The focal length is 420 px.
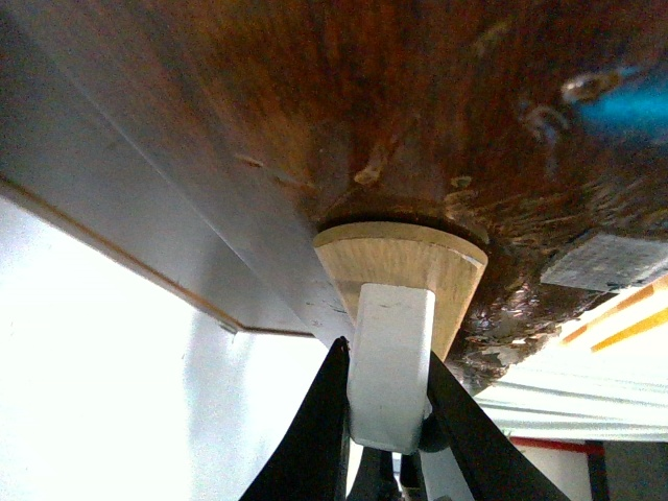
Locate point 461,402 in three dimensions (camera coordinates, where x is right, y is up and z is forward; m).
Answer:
(0.024, -0.027, 0.078)

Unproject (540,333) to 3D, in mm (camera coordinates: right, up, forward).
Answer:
(54, -20, 109)

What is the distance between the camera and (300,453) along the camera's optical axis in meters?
0.066

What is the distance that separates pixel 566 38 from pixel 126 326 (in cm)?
25.5

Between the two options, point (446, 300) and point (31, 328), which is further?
point (31, 328)

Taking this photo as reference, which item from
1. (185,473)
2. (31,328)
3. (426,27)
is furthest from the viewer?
(185,473)

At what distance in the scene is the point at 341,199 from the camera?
66mm

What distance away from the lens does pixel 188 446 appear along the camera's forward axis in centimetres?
30.8

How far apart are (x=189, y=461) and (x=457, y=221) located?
0.320 metres

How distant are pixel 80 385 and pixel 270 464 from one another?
19.3cm

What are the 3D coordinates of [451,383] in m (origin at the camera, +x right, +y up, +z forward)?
(0.024, -0.026, 0.085)

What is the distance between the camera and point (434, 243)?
6.5 cm

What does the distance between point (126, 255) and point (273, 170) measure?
0.186m

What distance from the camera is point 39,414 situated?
0.189 metres

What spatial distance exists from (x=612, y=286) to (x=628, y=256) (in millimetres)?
13

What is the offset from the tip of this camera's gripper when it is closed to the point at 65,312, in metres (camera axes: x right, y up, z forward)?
(-0.138, -0.006, 0.097)

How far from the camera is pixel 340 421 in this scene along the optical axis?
7.3 cm

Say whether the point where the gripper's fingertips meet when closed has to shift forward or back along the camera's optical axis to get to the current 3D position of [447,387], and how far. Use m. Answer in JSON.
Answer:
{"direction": "back", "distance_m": 0.020}

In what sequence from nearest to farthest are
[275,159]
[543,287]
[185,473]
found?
[275,159] → [543,287] → [185,473]

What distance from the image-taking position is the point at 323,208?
0.070 metres

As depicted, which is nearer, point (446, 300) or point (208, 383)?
point (446, 300)

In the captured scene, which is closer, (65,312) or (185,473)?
(65,312)

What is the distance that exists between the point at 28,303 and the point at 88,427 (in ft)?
0.255

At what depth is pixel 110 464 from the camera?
232 millimetres

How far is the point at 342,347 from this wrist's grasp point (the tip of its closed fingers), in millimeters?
11

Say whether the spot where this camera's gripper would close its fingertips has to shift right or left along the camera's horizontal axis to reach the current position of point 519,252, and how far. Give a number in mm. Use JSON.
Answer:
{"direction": "right", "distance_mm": 22}

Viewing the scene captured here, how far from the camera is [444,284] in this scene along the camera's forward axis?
2.97 inches
